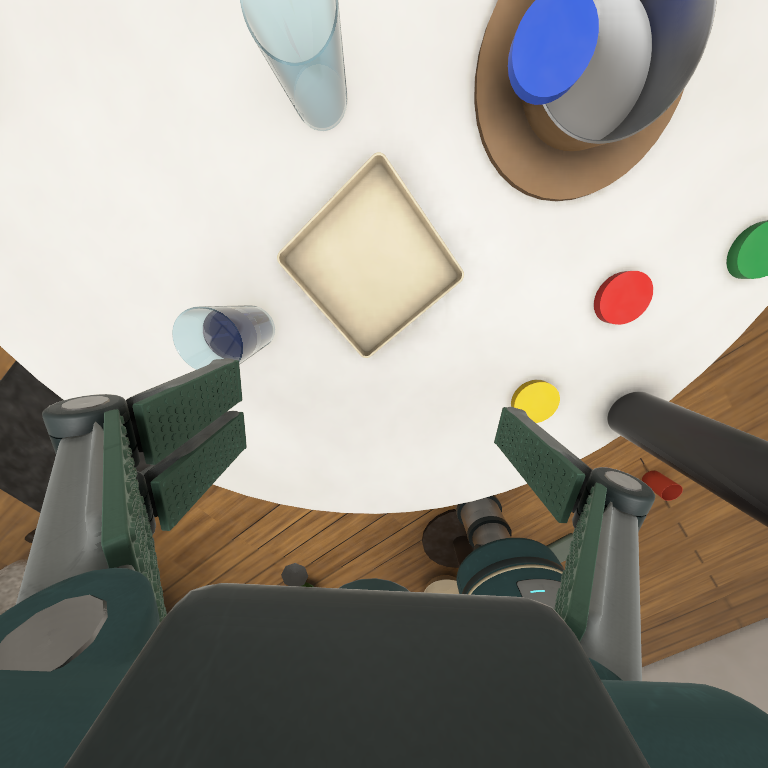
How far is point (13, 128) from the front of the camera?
308 mm

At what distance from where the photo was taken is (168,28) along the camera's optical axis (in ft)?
0.923

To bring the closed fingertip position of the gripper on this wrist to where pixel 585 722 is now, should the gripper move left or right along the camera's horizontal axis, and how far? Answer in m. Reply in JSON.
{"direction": "right", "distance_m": 0.019}

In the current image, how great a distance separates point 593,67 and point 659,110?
84mm

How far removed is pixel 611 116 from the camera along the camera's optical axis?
0.299m

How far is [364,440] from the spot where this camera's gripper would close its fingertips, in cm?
28.8

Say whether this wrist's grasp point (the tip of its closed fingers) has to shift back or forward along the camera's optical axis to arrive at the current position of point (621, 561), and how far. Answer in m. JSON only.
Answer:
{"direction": "back", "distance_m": 0.095}

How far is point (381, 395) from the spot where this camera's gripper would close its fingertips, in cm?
25.0

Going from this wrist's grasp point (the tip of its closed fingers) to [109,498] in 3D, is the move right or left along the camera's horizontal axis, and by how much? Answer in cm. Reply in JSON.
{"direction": "left", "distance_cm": 5.1}

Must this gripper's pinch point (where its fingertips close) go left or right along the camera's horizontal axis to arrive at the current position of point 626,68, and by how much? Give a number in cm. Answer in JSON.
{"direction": "right", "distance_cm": 26.4}

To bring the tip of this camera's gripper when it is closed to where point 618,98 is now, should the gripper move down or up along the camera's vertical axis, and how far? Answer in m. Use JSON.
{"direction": "up", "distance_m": 0.331}

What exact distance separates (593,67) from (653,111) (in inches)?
3.13

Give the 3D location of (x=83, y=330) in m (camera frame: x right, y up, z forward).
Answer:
(-0.429, 0.076, 0.386)

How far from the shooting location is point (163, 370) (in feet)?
1.335

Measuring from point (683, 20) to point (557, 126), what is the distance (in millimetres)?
145

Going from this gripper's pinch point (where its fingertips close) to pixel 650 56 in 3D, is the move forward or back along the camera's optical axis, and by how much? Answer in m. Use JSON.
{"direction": "forward", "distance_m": 0.108}

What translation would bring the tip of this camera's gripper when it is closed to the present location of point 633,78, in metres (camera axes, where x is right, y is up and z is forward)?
(0.274, 0.347, 0.114)

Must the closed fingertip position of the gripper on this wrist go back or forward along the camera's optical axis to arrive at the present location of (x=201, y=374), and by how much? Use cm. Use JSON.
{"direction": "back", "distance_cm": 4.3}

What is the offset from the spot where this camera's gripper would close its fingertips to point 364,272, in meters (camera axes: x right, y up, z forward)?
(-0.019, 0.169, 0.185)

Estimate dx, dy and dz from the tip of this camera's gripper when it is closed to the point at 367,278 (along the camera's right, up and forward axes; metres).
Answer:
(-0.015, 0.162, 0.188)
